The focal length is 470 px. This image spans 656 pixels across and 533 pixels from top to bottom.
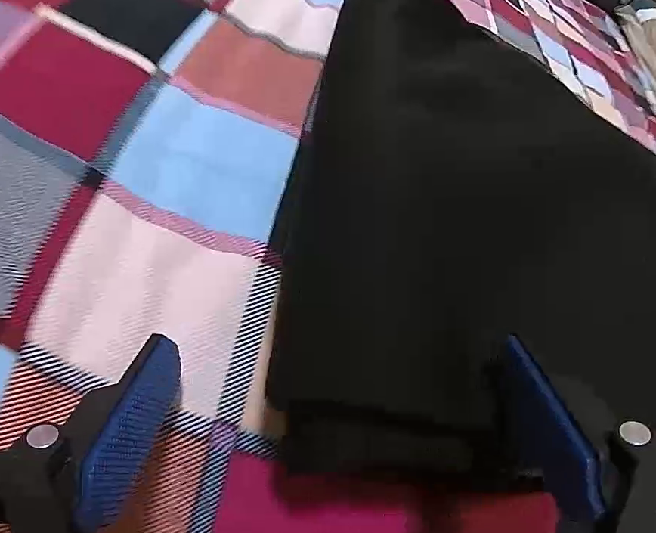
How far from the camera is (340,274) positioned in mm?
123

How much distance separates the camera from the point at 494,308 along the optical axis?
139 mm

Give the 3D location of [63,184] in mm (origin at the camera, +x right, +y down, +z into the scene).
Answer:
(-89, -25, 137)

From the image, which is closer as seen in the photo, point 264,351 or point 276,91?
point 264,351

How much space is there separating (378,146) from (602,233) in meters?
0.114

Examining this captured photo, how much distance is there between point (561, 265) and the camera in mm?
162

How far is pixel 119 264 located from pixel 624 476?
0.142 m

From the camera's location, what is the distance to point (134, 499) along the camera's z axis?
0.111 metres

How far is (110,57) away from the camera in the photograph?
16.6 centimetres

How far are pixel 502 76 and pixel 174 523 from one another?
225mm

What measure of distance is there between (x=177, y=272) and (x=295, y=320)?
50 millimetres

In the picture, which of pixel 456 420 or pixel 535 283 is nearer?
pixel 456 420

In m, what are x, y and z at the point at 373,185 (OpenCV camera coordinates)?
(0.014, -0.025, 0.139)

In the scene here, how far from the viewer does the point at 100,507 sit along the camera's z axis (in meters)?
0.066

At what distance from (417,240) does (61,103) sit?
0.455 feet

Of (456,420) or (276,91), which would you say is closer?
(456,420)

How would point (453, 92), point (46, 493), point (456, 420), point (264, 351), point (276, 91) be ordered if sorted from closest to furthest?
point (46, 493), point (456, 420), point (264, 351), point (453, 92), point (276, 91)

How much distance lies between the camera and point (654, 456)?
61mm

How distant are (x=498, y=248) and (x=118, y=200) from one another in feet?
0.427

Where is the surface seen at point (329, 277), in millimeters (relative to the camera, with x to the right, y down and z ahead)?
(0, 3, 123)

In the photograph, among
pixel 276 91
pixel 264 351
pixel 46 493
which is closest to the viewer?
pixel 46 493

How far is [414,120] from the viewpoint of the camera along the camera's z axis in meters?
0.161

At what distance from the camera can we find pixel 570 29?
53.8 cm
